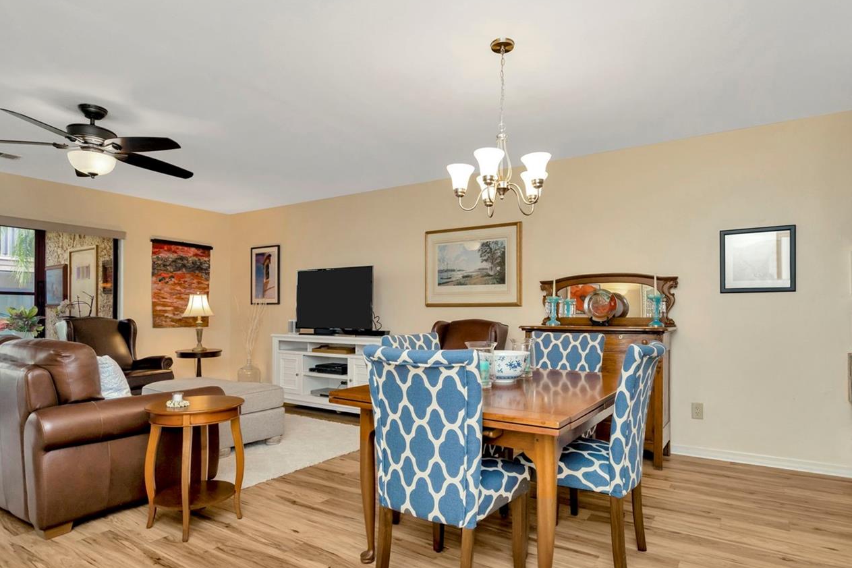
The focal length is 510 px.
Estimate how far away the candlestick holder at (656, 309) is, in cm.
385.0
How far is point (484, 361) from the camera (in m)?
2.391
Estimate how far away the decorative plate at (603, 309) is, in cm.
390.6
